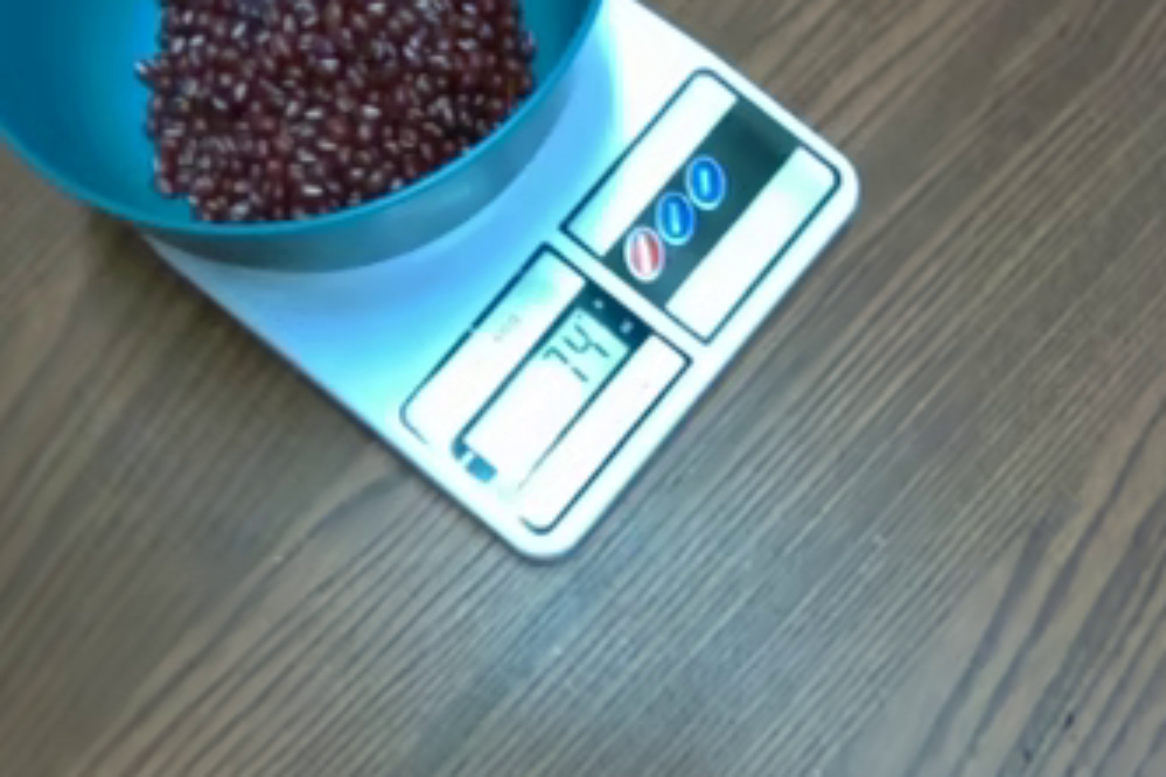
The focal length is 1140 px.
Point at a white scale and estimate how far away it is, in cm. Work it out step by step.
Location: (519, 372)
Opposite edges: (352, 411), (670, 28)
Apparent size = √((670 - 352)² + (411 - 28)²) = 498 px
True size ≈ 15.0 cm
Depth = focal length · true size / apparent size = 1140 · 15.0 / 498 = 34.3 cm
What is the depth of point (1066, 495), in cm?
32.8
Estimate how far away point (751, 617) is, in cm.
32.8
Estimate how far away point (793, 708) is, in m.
0.322
